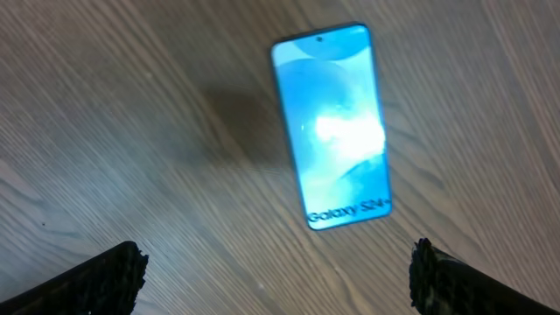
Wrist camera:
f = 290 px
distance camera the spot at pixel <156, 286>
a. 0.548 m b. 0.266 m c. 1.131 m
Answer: b
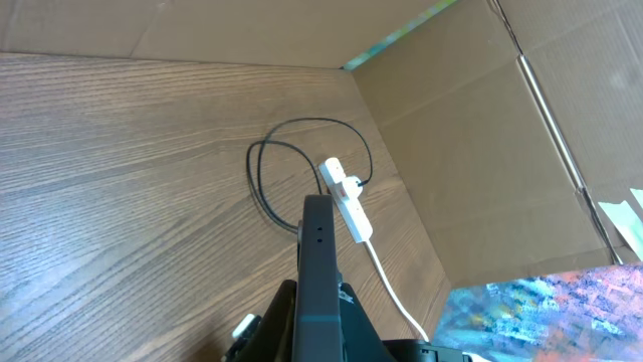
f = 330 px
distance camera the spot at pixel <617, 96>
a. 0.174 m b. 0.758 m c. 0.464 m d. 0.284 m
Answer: b
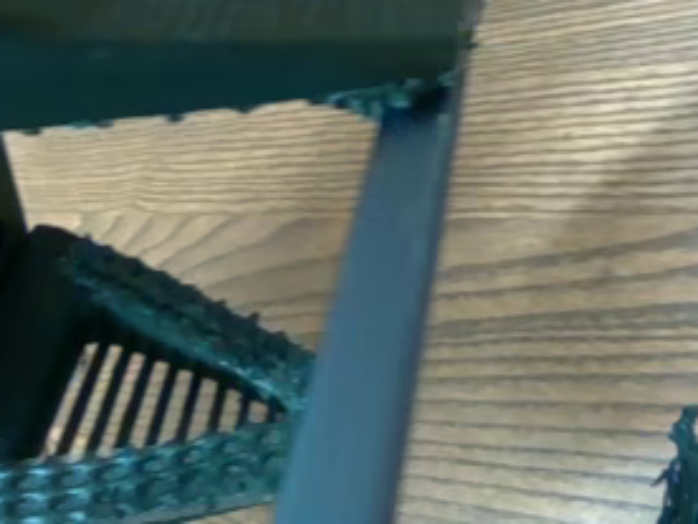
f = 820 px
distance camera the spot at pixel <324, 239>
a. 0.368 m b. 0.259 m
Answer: a
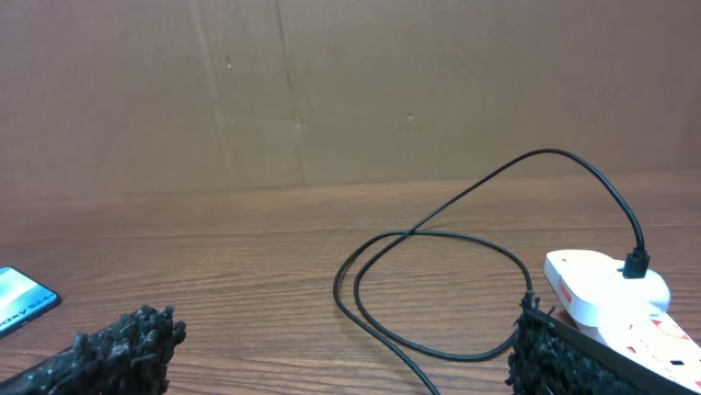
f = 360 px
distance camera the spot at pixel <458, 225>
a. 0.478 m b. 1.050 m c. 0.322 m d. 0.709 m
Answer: a
